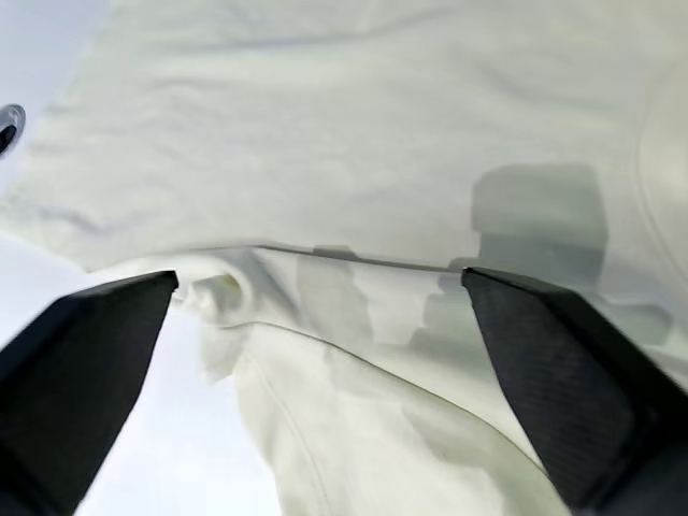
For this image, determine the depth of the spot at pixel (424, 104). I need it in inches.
7.6 inches.

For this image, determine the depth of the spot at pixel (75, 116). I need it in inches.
12.0 inches.

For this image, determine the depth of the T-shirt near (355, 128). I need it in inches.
8.1 inches.

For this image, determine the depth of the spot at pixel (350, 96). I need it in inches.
8.4 inches.

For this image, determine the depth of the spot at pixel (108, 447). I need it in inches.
2.8 inches.

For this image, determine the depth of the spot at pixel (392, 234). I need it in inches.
7.0 inches.

